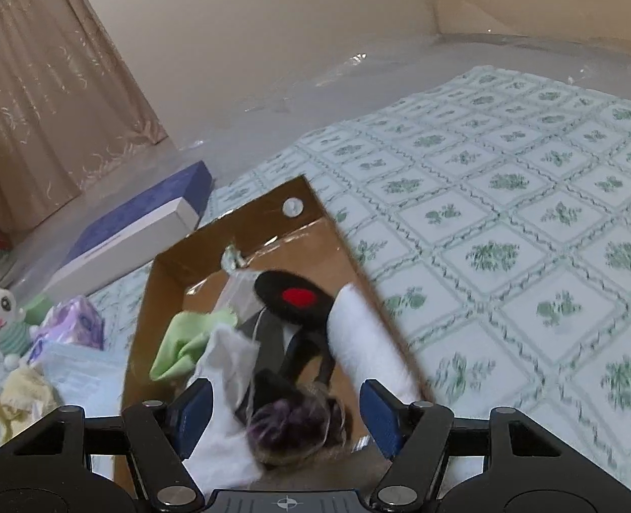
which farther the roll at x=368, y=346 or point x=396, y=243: Point x=396, y=243.
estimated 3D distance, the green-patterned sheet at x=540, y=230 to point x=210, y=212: 51.8cm.
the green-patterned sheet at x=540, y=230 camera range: 32.3cm.
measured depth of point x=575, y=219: 31.6cm.
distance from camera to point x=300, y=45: 127.5cm.
